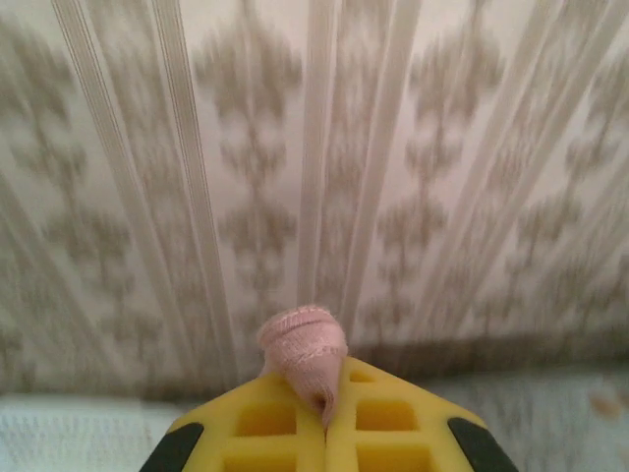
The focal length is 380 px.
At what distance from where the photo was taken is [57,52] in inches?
8.86

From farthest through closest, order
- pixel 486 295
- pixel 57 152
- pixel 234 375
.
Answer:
pixel 234 375 > pixel 486 295 > pixel 57 152

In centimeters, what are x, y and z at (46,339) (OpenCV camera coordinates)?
(-28.9, 11.0, 40.3)

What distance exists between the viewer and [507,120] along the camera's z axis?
292 millimetres

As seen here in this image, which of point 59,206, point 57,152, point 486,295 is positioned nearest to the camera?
point 57,152

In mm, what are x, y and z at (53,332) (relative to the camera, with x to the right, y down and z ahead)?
(-277, 101, 397)

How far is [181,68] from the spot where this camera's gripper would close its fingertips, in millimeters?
221

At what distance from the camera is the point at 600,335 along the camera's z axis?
21.50 inches

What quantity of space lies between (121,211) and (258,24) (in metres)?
0.181

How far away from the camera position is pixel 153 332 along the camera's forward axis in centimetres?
41.9

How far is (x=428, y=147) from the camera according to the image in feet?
0.985

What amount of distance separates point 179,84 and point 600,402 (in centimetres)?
67.7

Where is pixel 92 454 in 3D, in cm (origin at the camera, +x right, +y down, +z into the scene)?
(-27.0, 26.1, 45.4)

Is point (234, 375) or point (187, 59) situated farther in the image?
point (234, 375)

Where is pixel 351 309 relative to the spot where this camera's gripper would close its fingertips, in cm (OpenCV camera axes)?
(3.6, 4.7, 33.9)

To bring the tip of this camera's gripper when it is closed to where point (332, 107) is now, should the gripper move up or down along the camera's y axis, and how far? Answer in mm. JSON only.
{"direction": "up", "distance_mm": 125}

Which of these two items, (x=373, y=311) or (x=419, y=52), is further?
(x=373, y=311)

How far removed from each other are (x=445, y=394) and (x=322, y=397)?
1.801 feet

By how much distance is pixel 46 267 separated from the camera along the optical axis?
33.6cm

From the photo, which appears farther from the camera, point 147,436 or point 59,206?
point 147,436

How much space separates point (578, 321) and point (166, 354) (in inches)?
21.03

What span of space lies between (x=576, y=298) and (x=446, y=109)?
13.51 inches

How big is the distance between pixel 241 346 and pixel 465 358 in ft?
1.036

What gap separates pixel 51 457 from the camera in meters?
0.451

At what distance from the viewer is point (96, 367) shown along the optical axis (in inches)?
17.75

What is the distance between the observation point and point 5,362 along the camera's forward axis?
0.420m

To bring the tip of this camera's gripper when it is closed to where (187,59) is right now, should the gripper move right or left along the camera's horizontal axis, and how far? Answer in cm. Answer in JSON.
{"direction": "left", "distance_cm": 8.3}
